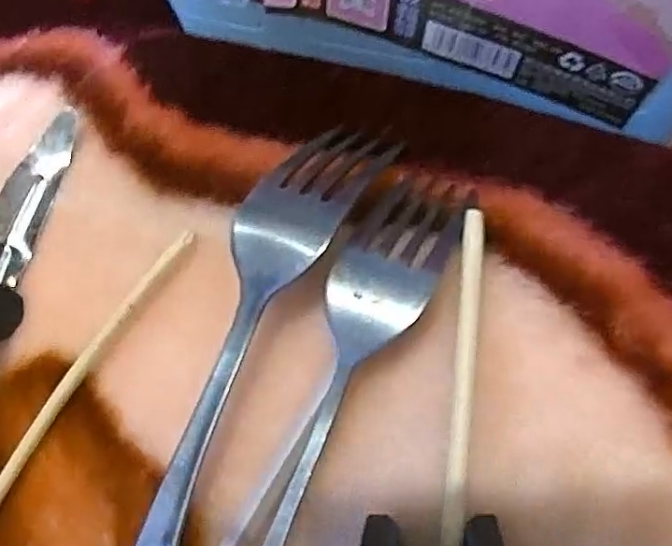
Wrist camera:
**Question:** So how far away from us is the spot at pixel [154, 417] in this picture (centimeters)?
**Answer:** 14.1 centimeters

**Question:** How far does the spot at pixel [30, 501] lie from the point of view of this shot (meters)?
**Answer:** 0.142 meters

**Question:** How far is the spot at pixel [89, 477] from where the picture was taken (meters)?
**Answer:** 0.140 meters

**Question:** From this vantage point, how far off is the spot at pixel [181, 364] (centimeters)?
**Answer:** 14.5 centimeters

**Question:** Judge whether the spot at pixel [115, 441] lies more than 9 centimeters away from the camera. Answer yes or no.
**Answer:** yes

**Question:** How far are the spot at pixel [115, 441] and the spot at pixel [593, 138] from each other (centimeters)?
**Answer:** 15.3 centimeters

